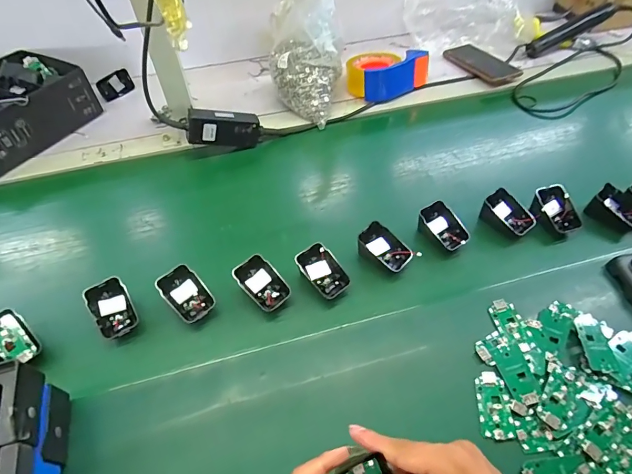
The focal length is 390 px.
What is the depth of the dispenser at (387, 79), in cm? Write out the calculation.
Edges: (346, 78), (428, 72)
True size ≈ 16.0 cm
Size in pixels = √((428 − 346)² + (78 − 72)²) = 82 px
Distance = focal length × true size / size in pixels = 390 × 16.0 / 82 = 76.1 cm
